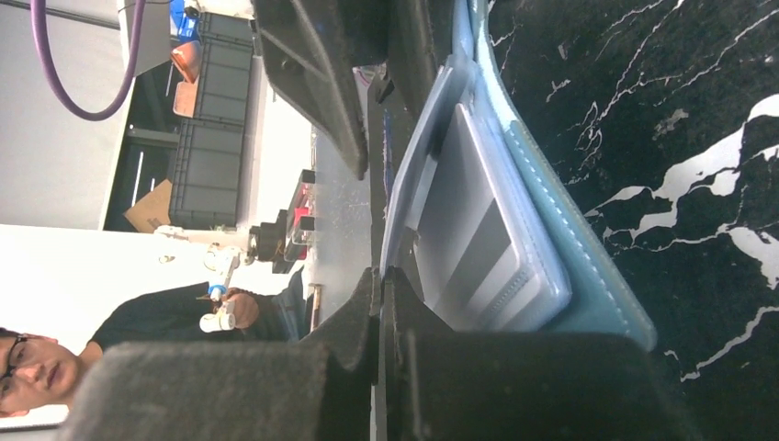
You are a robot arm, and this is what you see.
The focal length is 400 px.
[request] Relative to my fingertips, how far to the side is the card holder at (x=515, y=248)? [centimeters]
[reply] 3 to the right
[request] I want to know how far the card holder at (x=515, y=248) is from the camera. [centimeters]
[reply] 9
